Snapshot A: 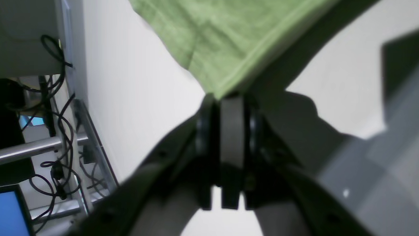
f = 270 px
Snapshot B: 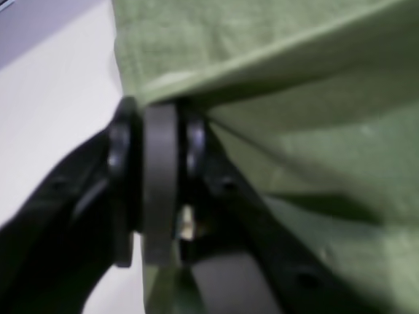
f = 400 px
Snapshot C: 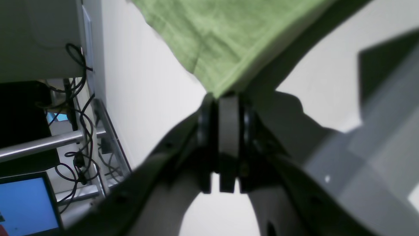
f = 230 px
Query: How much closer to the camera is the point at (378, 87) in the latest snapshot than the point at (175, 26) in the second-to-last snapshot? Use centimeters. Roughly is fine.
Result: 16 cm
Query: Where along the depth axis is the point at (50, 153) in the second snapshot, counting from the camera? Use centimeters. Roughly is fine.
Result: 25 cm
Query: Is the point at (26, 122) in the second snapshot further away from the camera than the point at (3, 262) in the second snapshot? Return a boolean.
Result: True
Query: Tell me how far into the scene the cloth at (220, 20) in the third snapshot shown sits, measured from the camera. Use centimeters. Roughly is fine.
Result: 15 cm
